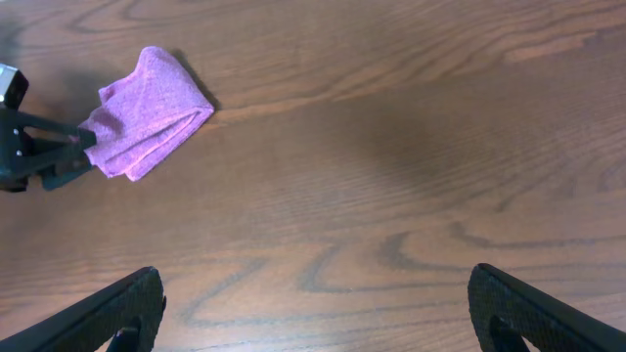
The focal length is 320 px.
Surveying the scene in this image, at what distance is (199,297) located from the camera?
34.8 centimetres

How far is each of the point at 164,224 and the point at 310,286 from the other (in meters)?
0.190

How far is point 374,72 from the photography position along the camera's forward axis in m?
0.412

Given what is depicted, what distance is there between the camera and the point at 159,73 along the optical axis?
0.414 metres

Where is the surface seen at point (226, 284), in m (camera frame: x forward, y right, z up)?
(0.349, -0.092, -0.121)

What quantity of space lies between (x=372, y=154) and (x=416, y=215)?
8.6 centimetres

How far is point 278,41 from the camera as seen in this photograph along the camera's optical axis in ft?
1.472

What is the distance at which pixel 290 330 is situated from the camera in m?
0.326

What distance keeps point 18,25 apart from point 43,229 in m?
0.373

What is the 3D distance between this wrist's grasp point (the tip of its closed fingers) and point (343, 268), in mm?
256

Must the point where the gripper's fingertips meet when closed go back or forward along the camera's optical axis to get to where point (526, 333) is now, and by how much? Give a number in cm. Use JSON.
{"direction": "back", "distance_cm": 2.8}

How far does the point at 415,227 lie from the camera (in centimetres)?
34.4

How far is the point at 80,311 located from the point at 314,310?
0.288 metres

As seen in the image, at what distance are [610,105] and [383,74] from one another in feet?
0.849

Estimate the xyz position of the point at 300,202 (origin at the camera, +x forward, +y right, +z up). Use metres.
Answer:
(0.369, -0.011, -0.033)

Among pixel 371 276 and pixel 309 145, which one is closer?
pixel 371 276

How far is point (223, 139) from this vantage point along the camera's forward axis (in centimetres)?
40.9

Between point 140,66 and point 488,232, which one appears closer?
point 488,232

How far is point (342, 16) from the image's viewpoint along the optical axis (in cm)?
45.0

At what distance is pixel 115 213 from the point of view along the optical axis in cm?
39.4

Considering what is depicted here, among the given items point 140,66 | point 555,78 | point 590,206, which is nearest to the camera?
point 590,206

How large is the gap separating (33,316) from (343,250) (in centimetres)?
36.7

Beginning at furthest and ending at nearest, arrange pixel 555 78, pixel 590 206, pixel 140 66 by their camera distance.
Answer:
pixel 140 66 → pixel 555 78 → pixel 590 206

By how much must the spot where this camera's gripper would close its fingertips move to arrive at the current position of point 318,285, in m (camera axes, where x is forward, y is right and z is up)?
(0.242, 0.009, -0.083)

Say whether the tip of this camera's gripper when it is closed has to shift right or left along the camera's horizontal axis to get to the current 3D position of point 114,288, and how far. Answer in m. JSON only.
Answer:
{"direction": "left", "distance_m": 0.049}

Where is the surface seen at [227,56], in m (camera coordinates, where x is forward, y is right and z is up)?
(0.451, -0.118, 0.169)
